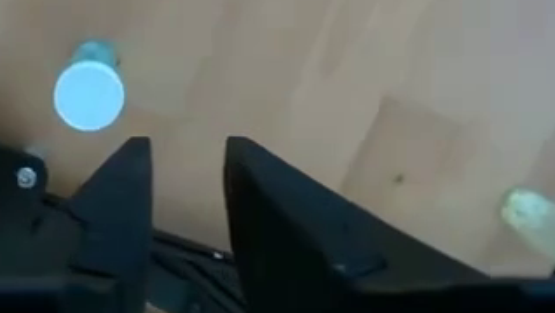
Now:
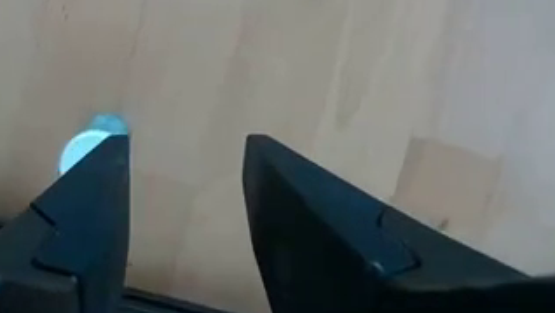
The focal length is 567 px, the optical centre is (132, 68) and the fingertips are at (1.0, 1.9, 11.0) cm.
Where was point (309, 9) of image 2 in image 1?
out of view
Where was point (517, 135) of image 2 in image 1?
[481, 104]
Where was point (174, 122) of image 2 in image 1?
[162, 57]
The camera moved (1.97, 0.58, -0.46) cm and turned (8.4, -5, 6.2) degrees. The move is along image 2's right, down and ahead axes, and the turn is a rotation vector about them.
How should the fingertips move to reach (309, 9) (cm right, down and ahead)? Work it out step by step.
Match in image 1: out of view, so can't triangulate
Depth by eye: about 27.2 cm
Right of the camera = (x - centre x) * depth / focal length = (309 - 132) * 27.2 / 567 = 8.5 cm
Down from the camera = (y - centre y) * depth / focal length = (9 - 68) * 27.2 / 567 = -2.8 cm
Offset = (right, down, depth) - fingertips = (8.5, -2.8, 27.2) - (1.0, 1.9, 11.0) = (7.5, -4.7, 16.2) cm
Between the fingers? no
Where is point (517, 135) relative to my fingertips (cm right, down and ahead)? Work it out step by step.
Match in image 1: (481, 104)
Lens distortion: small
With the camera's turn undone = (481, 104) rotated by (-8.4, 5, -6.2) degrees = (566, 149)
Shift in x = 566 - 517 = 49 px
Pixels from centre = 566 - 132 = 434 px
Depth = (focal length * move right - pixels from centre * move ahead) / shift = (567 * 1.97 - 434 * (-0.46)) / 49 = (1116.99 - (-199.64)) / 49 = 1316.63 / 49 = 26.9 cm
Right of the camera: about 18.5 cm
Down from the camera: about 3.2 cm
Offset = (right, down, depth) - fingertips = (18.5, 3.2, 26.9) - (1.0, 1.9, 11.0) = (17.5, 1.3, 15.9) cm
Between the fingers? no
